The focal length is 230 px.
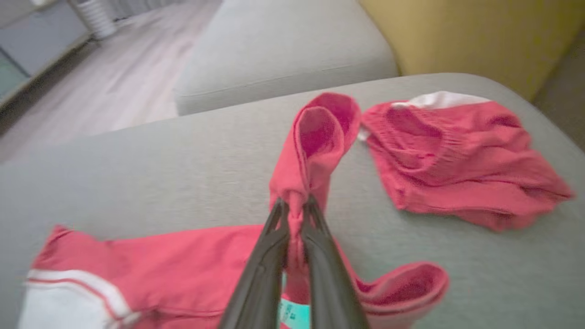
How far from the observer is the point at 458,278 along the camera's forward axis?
17.7cm

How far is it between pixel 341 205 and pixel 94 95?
2.016 m

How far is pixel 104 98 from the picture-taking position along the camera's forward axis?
4.783 feet

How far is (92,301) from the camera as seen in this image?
0.192 meters

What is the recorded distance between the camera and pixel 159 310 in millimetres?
181

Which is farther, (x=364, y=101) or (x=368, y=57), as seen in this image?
(x=368, y=57)

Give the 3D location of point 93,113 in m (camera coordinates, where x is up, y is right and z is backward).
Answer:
(0.433, -1.240, -1.356)

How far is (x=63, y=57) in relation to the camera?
2219mm

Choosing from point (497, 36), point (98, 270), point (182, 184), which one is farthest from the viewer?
point (497, 36)

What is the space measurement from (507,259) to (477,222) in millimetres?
36

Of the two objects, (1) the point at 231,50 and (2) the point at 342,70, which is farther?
(1) the point at 231,50

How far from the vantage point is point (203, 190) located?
10.48 inches

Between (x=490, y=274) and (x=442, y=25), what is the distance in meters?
0.452

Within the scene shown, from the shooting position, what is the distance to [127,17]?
2.982 m

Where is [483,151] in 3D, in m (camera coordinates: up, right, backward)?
(0.028, 0.167, -0.193)

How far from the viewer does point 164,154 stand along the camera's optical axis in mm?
326

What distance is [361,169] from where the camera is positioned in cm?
25.1

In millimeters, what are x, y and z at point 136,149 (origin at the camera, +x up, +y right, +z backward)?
(52, -246, -350)

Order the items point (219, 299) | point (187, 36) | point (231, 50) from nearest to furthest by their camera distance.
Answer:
1. point (219, 299)
2. point (231, 50)
3. point (187, 36)

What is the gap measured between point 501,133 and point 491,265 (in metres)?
0.126

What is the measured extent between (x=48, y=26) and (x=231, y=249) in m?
2.945

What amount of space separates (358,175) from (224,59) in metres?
0.498

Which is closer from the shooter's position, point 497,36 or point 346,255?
point 346,255
